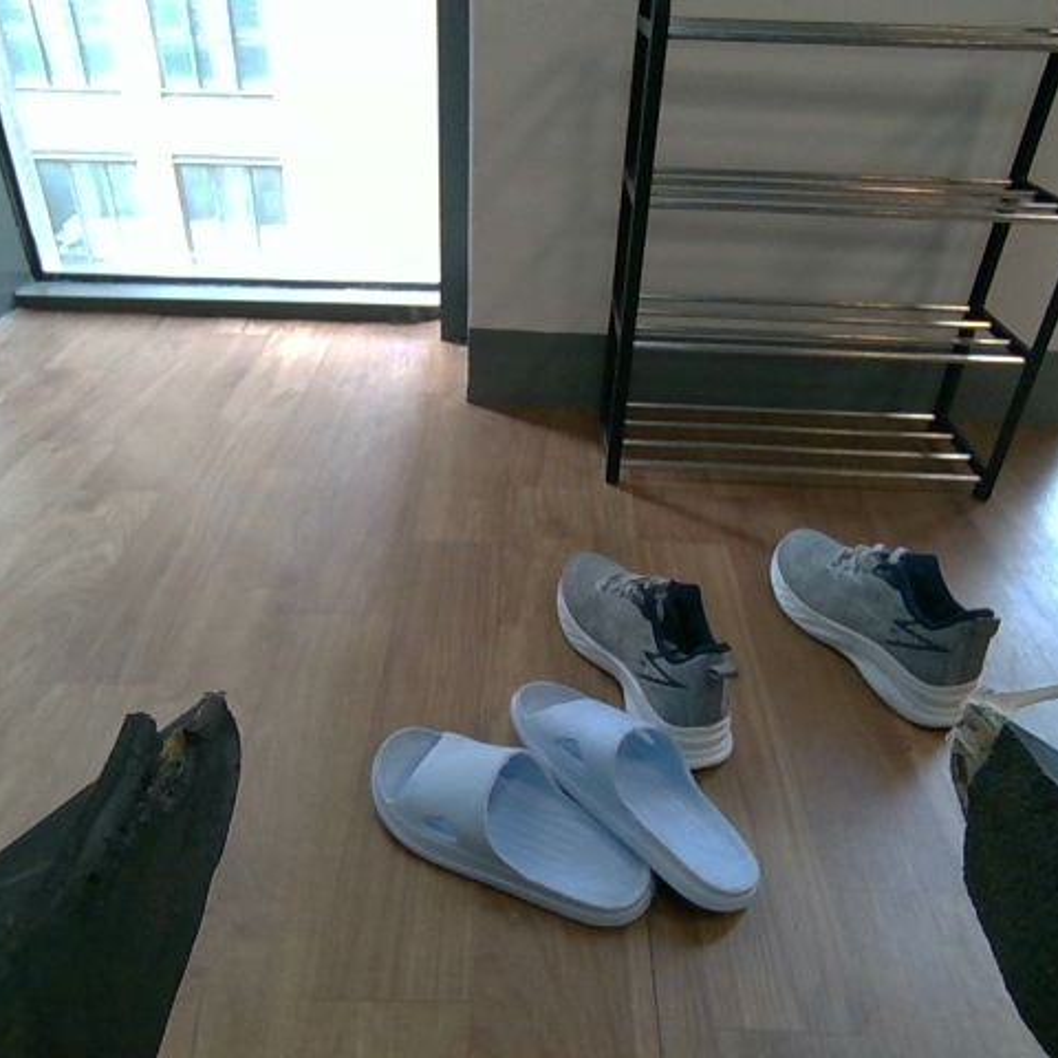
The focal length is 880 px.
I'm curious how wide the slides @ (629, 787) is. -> 8.3 cm.
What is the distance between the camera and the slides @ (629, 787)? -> 66.8 cm.
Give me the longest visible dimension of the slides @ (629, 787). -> 23.3 cm.
